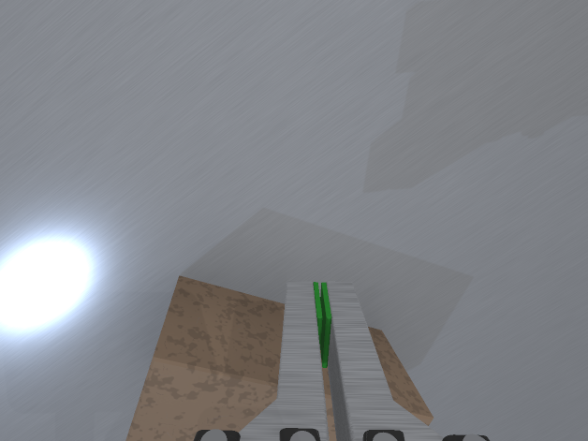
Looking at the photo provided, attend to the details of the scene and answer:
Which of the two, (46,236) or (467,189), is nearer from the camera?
(46,236)

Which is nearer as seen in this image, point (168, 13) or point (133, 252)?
point (168, 13)

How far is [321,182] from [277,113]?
1.32 inches

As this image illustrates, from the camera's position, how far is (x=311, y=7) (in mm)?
126

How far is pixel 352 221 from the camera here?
0.16 metres

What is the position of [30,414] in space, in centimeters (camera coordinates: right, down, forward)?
(-13.1, 9.6, 16.9)

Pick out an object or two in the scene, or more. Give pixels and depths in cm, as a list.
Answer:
- box (225, 375): 11.2 cm

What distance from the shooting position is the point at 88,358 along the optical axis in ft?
0.53

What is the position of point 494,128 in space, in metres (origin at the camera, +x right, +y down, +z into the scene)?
(0.085, -0.039, 0.153)

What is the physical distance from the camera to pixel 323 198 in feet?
0.50

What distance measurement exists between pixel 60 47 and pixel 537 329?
256mm

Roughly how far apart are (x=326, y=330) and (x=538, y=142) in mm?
133

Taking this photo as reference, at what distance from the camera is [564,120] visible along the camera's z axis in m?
0.16

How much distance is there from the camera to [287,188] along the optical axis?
5.84 inches

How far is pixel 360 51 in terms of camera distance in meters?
0.13

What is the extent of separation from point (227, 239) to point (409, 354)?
11.6cm

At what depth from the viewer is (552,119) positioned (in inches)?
6.11
